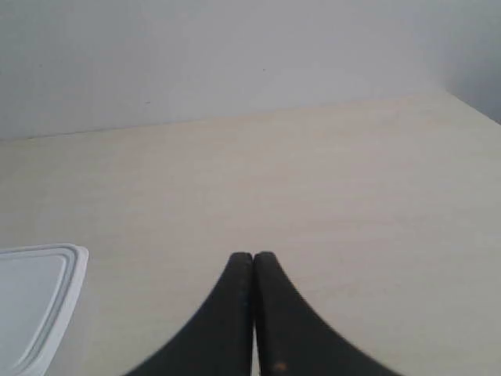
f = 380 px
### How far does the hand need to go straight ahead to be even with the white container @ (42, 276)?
14.8 centimetres

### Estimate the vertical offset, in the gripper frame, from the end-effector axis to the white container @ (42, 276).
Down 10.0 centimetres

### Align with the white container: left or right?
Left

